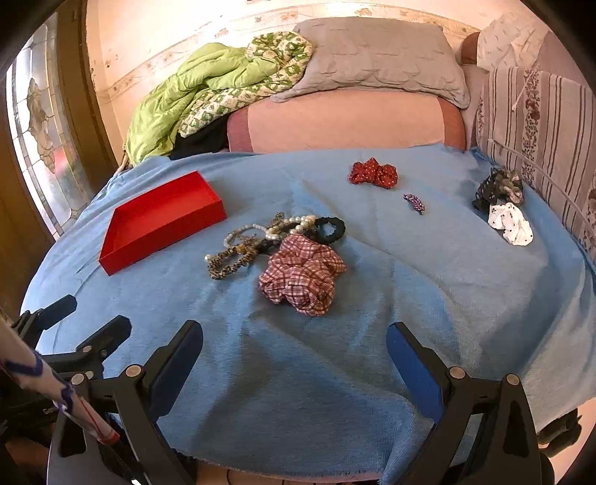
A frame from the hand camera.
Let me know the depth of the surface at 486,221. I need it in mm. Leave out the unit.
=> 271
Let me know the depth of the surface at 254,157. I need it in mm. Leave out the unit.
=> 621
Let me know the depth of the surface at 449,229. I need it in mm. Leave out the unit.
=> 272
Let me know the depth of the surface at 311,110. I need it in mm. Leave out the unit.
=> 594
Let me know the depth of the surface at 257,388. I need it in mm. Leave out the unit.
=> 160
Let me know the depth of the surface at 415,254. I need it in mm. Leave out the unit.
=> 247
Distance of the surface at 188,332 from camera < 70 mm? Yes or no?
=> No.
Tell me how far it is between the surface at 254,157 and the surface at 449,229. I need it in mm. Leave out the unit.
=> 547
